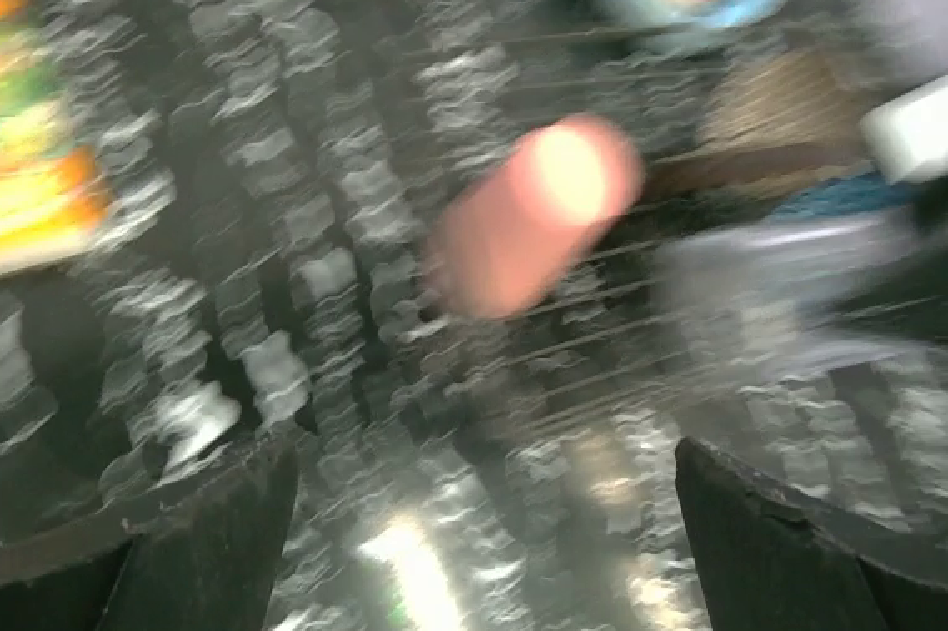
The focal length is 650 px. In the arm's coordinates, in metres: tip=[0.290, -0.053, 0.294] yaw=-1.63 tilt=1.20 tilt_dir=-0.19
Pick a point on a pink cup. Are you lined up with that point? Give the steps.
Pink cup: pixel (535, 210)
Spot straight below the gripper: (341, 528)
Error right in the image ≈ 0.073 m
Error up in the image ≈ 0.162 m
Image right, in the arm's axes = (cos(yaw), sin(yaw)) = (cos(-1.63), sin(-1.63)) = (-0.059, -0.998)
Image up, in the arm's axes = (-sin(yaw), cos(yaw)) = (0.998, -0.059)
Move = error right · image right + error up · image up = 0.073 · (-0.059, -0.998) + 0.162 · (0.998, -0.059) = (0.157, -0.082) m
Goal = tip + move = (0.290, -0.053) + (0.157, -0.082) = (0.447, -0.135) m
Length of the move = √(0.157² + (-0.082)²) = 0.177 m
Lined up (within 0.02 m)? 0.177 ≥ 0.02, so no
